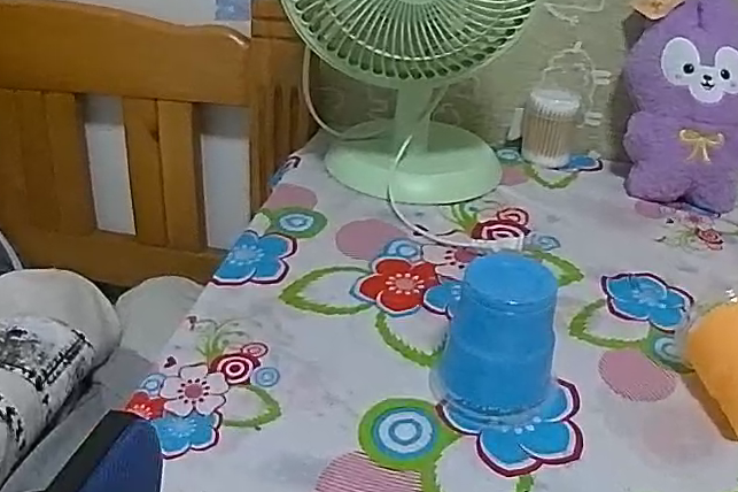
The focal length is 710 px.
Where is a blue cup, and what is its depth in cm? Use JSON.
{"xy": [496, 338], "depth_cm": 38.0}
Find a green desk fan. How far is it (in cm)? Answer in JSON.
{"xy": [412, 9], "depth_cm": 52.4}
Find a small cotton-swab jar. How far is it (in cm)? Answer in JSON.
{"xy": [548, 125], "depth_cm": 74.0}
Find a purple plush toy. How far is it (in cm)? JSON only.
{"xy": [696, 102], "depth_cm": 66.1}
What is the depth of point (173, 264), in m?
0.86
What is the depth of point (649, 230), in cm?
64.3
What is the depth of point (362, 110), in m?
0.79
